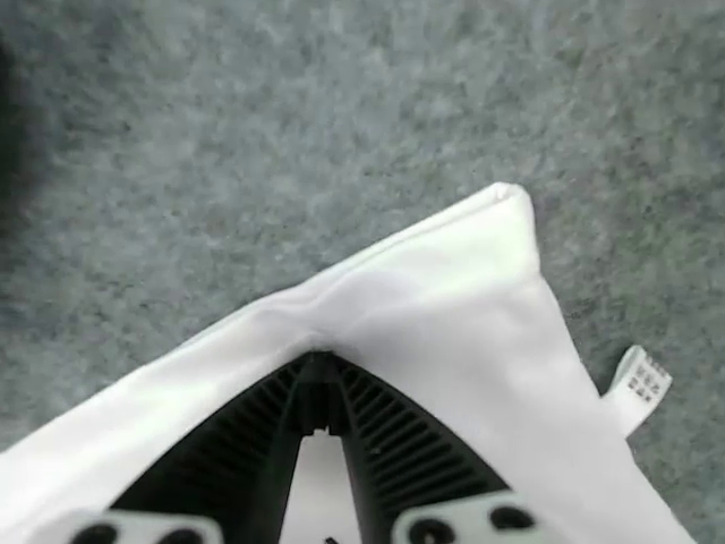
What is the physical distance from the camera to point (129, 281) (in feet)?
0.36

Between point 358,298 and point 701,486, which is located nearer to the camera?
point 358,298

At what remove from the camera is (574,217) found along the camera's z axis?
4.17 inches

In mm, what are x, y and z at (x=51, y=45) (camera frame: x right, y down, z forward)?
(-54, -40, 93)

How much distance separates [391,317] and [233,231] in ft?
0.13

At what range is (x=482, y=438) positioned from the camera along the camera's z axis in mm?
125

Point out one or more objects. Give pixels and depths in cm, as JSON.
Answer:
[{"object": "small label tag", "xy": [638, 380], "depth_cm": 12.1}]

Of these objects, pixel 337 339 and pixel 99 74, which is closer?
pixel 99 74

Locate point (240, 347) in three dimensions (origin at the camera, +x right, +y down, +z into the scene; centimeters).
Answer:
(-2.5, 1.8, 11.5)

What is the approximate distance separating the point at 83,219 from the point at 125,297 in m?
0.02

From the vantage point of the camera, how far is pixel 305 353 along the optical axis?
11.7cm

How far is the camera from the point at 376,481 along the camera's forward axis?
0.09 m

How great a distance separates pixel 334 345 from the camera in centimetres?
11.7

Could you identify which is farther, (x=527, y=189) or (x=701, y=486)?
(x=701, y=486)

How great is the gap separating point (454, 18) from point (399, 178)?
30 millimetres

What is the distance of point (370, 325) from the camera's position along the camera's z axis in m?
0.11

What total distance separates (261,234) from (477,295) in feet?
0.16

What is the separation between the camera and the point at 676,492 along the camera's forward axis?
0.14 m
